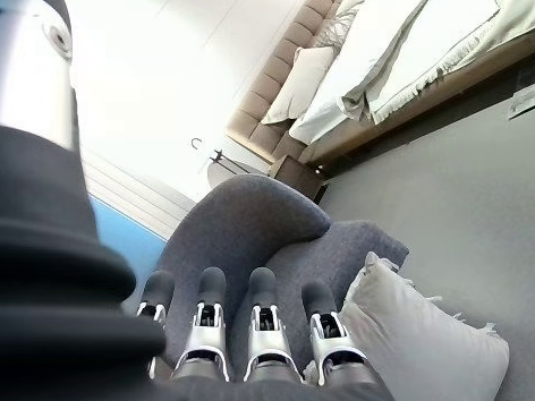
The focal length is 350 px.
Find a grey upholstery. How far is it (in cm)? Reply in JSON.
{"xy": [254, 222], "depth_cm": 136.9}
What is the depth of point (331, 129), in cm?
240.7
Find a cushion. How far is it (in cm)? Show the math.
Pixel: (312, 64)
Edge pixels: (282, 120), (318, 48)
Apparent span = √((318 - 282)² + (120 - 48)²) = 80 px
Actual span ≈ 61.5 cm
Distance from the camera = focal length × actual span / apparent span = 350 × 61.5 / 80 = 269.1 cm
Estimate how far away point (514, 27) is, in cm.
111.1
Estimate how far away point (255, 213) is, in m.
1.322
